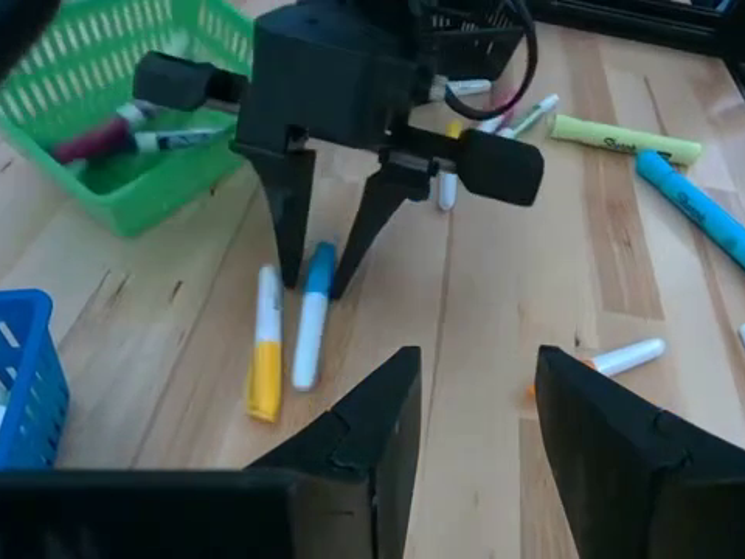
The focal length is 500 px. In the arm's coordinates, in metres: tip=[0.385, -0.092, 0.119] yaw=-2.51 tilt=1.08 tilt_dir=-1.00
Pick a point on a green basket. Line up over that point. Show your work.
Green basket: at (138, 115)
Where the gripper would land: (427, 540)
Error right in the image ≈ -0.183 m
Error up in the image ≈ 0.218 m
Image right, in the arm's axes = (cos(yaw), sin(yaw)) = (cos(-2.51), sin(-2.51)) = (-0.807, -0.590)
Image up, in the arm's axes = (-sin(yaw), cos(yaw)) = (0.590, -0.807)
Move = error right * image right + error up * image up = -0.183 * (-0.807, -0.590) + 0.218 * (0.590, -0.807) = (0.276, -0.068) m
Goal = tip + move = (0.385, -0.092) + (0.276, -0.068) = (0.661, -0.160) m
Length of the move = sqrt(0.276^2 + (-0.068)^2) = 0.284 m
Lined up already (within 0.02 m)? 0.284 >= 0.02, so no
